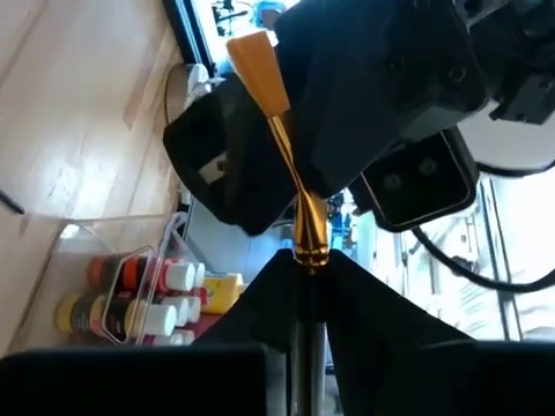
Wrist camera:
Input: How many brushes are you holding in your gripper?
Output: One brush
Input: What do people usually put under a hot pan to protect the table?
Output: A trivet
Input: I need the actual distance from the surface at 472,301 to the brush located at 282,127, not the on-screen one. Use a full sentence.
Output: The vector from the surface at 472,301 to the brush located at 282,127 has a length of 390.0 centimeters.
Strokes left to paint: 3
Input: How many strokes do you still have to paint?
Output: 3 strokes
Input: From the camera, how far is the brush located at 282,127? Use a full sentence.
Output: In this image, the depth of the brush located at 282,127 is roughly 8.8 centimeters.
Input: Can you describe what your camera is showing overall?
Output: A brush with orange bristles and a shiny gold-coloured metal part is held in my dark gripper. On one side there is a light wooden surface with a clear container of white-capped paint bottles, and black robot parts take up much of the upper view. The background on the other side is bright and blurry.
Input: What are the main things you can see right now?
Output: Brush, paint bottles, clear container, wooden surface, black robot parts, cable
